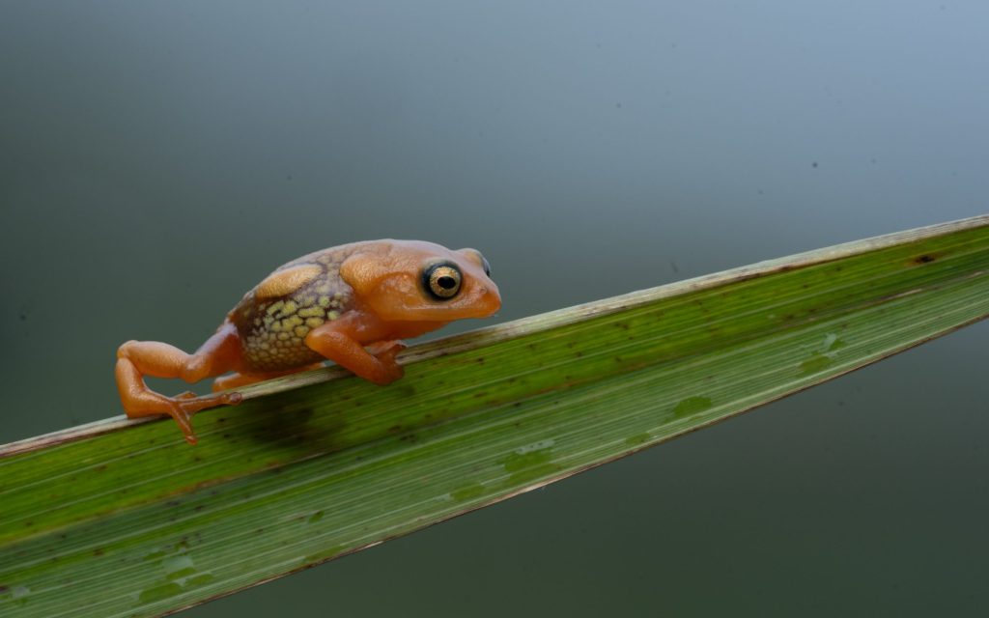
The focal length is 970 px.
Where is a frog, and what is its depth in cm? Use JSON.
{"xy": [317, 323], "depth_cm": 6.0}
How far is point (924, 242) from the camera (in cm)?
4.6
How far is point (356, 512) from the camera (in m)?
0.046
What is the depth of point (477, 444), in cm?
4.7
